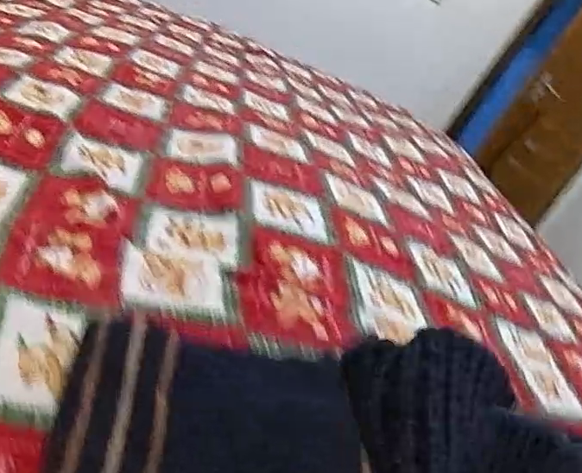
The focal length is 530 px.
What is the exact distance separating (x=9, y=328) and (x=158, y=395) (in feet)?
0.339

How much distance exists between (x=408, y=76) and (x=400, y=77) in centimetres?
4.3

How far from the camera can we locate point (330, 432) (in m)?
0.254

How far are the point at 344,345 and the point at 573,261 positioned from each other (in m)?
2.640

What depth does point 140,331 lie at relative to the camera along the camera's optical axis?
0.257m

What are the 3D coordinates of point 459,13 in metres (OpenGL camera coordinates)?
(0.702, 1.067, -2.214)

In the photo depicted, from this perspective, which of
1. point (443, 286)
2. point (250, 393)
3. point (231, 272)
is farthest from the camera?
point (443, 286)

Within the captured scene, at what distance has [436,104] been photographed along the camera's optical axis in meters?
2.458

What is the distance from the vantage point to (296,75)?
3.958 ft

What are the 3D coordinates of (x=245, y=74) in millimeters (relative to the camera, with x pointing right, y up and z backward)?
(-96, 310, -978)

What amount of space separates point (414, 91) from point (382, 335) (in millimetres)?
2176

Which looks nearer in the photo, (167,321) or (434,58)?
(167,321)

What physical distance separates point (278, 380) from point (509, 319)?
393 mm

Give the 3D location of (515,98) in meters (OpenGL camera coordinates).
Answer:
(0.996, 0.688, -2.271)

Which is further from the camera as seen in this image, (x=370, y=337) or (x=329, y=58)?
(x=329, y=58)

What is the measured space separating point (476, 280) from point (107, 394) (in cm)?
50.4

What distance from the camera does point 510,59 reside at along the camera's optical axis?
92.55 inches

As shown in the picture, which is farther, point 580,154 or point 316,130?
point 580,154

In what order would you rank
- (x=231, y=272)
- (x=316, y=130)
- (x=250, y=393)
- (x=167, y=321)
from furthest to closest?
1. (x=316, y=130)
2. (x=231, y=272)
3. (x=167, y=321)
4. (x=250, y=393)

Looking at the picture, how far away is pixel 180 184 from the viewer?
491 mm

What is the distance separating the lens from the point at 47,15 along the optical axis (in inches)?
31.17

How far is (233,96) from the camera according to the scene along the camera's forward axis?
2.646ft

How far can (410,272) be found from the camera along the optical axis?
0.545 m
